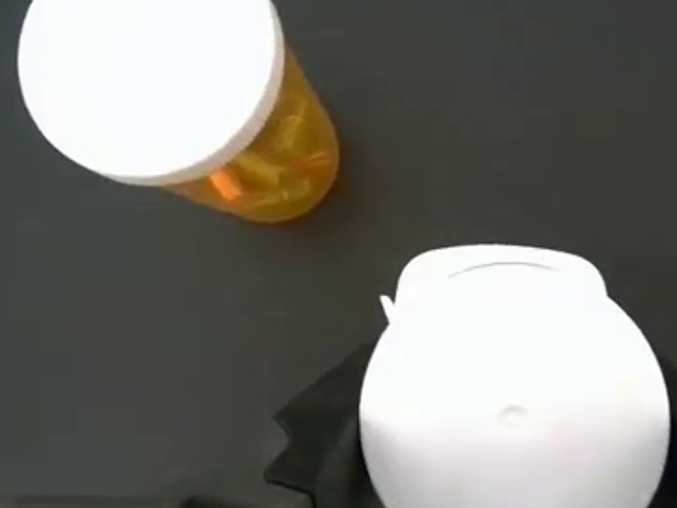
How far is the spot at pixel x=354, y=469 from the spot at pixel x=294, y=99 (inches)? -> 3.3 inches
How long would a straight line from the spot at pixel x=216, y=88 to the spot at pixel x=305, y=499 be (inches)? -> 3.0 inches
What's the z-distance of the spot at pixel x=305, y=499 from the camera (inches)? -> 2.4 inches
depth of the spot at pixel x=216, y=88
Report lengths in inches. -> 4.4 inches
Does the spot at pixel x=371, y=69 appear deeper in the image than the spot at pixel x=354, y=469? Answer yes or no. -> yes
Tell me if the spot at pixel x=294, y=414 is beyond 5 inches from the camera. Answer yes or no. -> no
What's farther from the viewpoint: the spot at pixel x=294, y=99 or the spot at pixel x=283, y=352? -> the spot at pixel x=283, y=352
